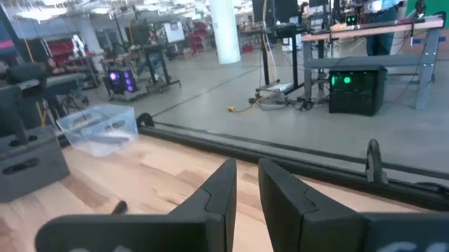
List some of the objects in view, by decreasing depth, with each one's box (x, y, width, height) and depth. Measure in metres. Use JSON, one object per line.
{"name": "whiteboard", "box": [164, 21, 21, 22], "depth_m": 4.686}
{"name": "white column", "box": [210, 0, 31, 64], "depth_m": 4.574}
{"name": "white column", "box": [72, 17, 30, 54], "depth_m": 4.123}
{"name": "black computer tower", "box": [329, 66, 58, 50], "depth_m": 2.401}
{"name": "gray metal workbench", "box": [302, 16, 141, 94], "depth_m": 2.171}
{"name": "black monitor", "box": [0, 6, 28, 60], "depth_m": 0.789}
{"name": "clear plastic bin", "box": [57, 104, 81, 53], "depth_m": 0.542}
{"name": "gray plastic crate", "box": [0, 127, 69, 75], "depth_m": 0.454}
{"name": "gray metal workbench", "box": [0, 74, 85, 70], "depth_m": 0.320}

